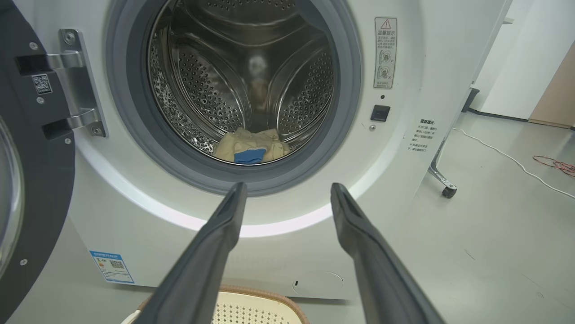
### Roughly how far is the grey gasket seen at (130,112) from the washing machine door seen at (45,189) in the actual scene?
approximately 12.8 cm

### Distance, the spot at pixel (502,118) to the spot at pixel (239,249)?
approximately 376.0 cm

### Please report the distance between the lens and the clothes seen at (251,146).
approximately 47.7 cm

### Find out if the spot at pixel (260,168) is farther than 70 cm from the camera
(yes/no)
no

